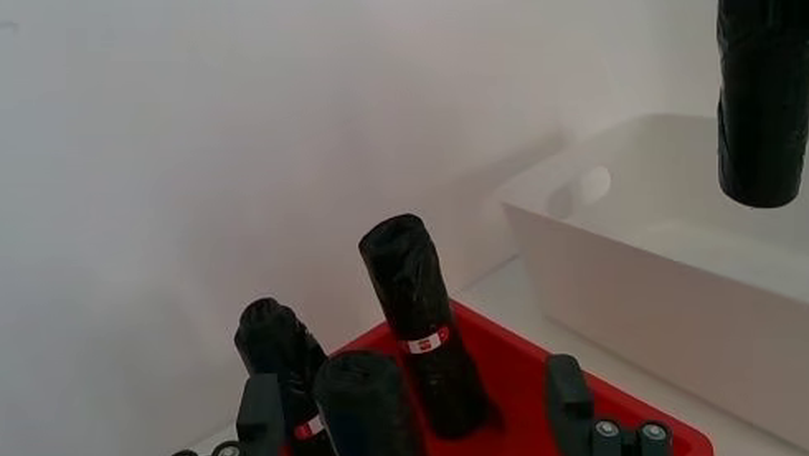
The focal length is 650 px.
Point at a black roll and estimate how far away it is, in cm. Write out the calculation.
Pixel: (359, 389)
Edge pixels: (338, 453), (418, 426)
Apparent size = √((418 - 338)² + (453 - 426)²) = 84 px
True size ≈ 3.7 cm
Depth = focal length × true size / apparent size = 650 × 3.7 / 84 = 28.6 cm
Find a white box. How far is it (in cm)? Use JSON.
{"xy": [773, 313], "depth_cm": 33.1}
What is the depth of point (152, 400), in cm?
50.9
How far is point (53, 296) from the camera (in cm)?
46.1
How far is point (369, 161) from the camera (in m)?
0.564
